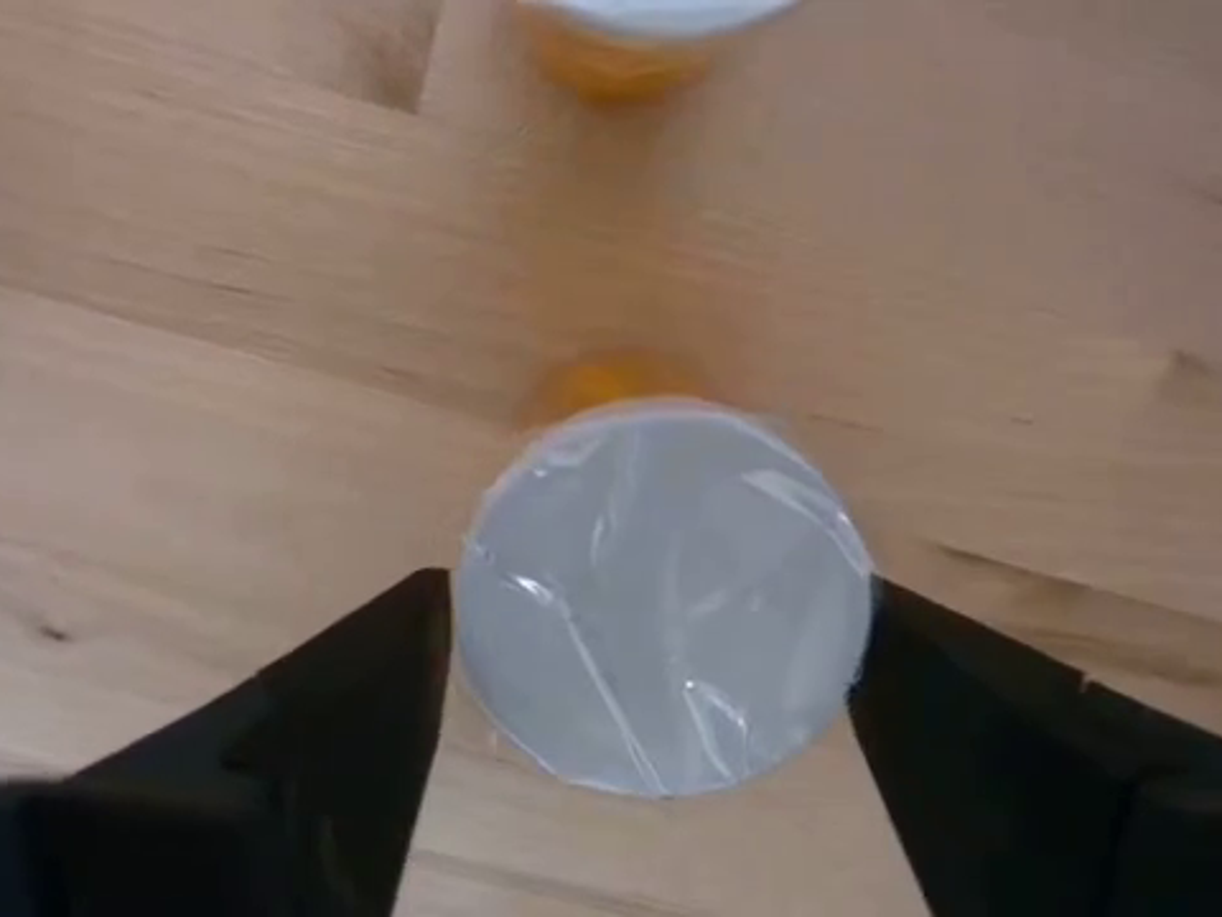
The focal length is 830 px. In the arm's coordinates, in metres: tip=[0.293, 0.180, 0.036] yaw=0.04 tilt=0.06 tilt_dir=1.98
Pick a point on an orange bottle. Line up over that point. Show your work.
Orange bottle: pixel (660, 625)
Spot straight below the gripper: (649, 595)
Offset right in the image ≈ -0.001 m
Offset up in the image ≈ 0.007 m (as if seen from straight overhead; perspective puts the point's pixel below the landing spot)
Image right, in the arm's axes = (cos(yaw), sin(yaw)) = (cos(0.04), sin(0.04)) = (0.999, 0.040)
Image up, in the arm's axes = (-sin(yaw), cos(yaw)) = (-0.040, 0.999)
Move = offset right × image right + offset up × image up = -0.001 × (0.999, 0.040) + 0.007 × (-0.040, 0.999) = (-0.001, 0.007) m
New position = tip + move = (0.293, 0.180) + (-0.001, 0.007) = (0.292, 0.187) m
Length of the move = √((-0.001)² + 0.007²) = 0.007 m
Lined up before moving (within 0.02 m)? 0.007 < 0.02, so yes
